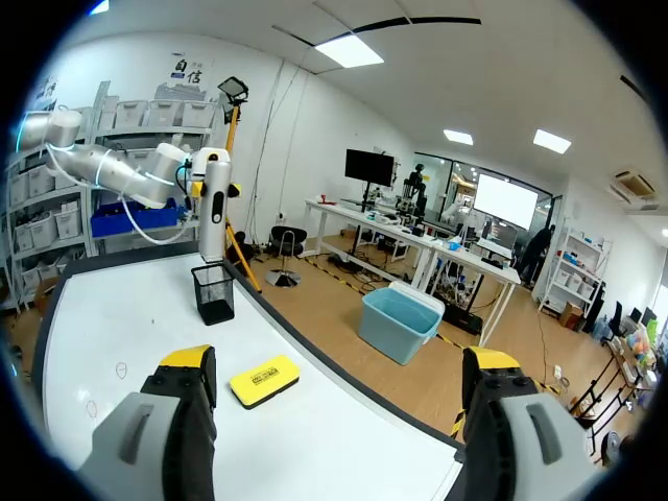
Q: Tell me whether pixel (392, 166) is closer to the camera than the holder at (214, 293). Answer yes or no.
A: No
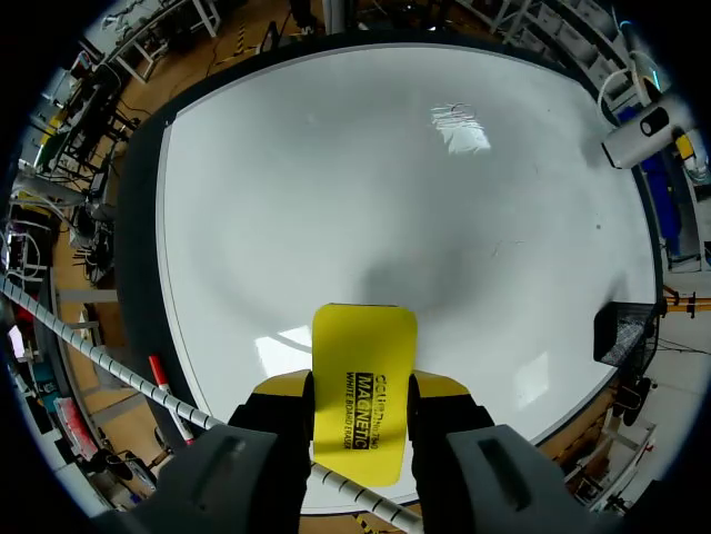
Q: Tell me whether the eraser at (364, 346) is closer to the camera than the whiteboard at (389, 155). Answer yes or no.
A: Yes
